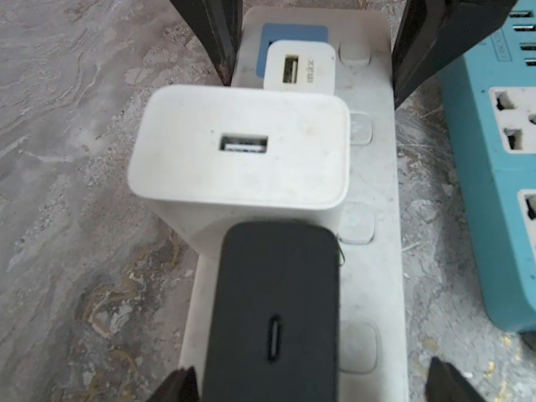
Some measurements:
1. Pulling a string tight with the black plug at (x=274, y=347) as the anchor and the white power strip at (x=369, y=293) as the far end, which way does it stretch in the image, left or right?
right
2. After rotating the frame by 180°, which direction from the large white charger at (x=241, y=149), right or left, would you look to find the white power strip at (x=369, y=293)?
left
